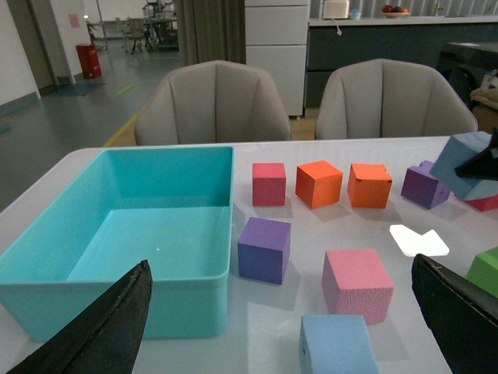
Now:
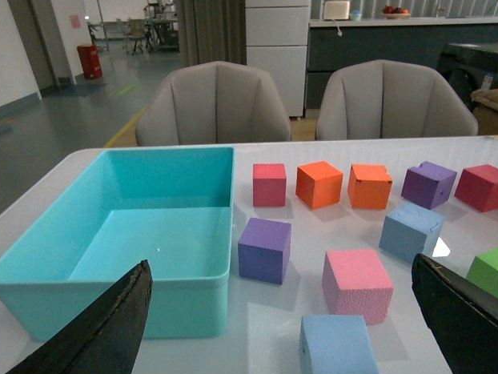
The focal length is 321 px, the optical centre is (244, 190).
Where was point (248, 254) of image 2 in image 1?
[248, 253]
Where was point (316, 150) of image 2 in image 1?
[316, 149]
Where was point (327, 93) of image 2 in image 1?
[327, 92]
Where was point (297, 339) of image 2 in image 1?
[297, 339]
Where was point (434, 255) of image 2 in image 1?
[434, 254]
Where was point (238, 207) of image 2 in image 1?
[237, 207]
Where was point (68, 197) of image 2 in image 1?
[67, 197]
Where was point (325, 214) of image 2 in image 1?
[325, 213]
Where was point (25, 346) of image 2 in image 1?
[24, 346]
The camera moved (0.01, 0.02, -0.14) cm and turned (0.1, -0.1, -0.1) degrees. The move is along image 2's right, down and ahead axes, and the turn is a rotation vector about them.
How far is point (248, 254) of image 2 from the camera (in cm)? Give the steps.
Same point in image 1: (248, 253)
Lens distortion: small
With the camera's turn undone = (248, 253) rotated by (-0.1, 0.1, 0.1) degrees = (248, 254)
Shift in x = 248 − 248 = 0 px, too small to triangulate
Depth ≈ 40.7 cm
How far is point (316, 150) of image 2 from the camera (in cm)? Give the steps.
Same point in image 1: (316, 149)
Lens distortion: small
With the camera's turn undone = (316, 149) rotated by (-0.1, 0.1, 0.1) degrees = (317, 150)
Shift in x = 317 − 316 = 1 px, too small to triangulate
Depth ≈ 81.4 cm
